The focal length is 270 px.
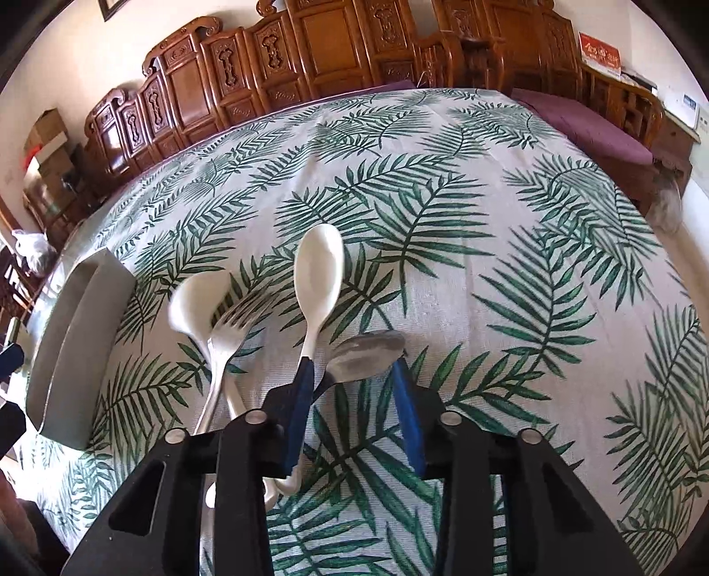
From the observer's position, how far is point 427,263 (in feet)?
0.54

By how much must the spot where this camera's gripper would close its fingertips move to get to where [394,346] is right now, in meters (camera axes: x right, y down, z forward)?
(0.020, -0.013, 0.004)

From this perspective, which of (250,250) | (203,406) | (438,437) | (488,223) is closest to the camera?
(438,437)

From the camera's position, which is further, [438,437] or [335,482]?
[335,482]

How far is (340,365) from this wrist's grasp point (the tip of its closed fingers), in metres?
0.008

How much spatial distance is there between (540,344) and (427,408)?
8.3 cm

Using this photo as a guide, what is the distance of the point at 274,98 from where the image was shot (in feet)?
2.96

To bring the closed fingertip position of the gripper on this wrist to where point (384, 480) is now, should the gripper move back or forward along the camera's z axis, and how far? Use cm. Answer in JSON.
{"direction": "back", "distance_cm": 2.9}

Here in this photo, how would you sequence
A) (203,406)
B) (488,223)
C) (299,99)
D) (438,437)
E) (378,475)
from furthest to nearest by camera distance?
(299,99), (488,223), (203,406), (378,475), (438,437)

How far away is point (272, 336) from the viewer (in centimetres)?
15.6

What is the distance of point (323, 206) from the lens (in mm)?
215

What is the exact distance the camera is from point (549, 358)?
4.43 inches

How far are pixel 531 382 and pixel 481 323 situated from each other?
0.04 meters

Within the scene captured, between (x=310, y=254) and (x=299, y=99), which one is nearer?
(x=310, y=254)

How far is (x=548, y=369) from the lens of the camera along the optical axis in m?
0.11

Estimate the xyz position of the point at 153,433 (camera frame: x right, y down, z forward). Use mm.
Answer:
(-134, 91, 130)

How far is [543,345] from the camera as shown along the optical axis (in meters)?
0.12

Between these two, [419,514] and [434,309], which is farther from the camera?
[434,309]

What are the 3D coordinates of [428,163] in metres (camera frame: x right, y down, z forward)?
(0.072, -0.128, 0.229)

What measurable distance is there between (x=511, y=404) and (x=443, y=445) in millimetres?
63

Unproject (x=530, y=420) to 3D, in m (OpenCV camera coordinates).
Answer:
(0.083, 0.057, 0.099)

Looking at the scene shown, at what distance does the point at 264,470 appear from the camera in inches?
2.44

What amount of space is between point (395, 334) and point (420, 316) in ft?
0.06

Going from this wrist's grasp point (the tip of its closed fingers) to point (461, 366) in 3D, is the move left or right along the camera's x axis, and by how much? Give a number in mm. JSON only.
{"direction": "right", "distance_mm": 52}

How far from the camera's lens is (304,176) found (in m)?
0.26

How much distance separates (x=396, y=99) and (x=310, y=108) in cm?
16.5

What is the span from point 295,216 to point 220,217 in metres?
0.10
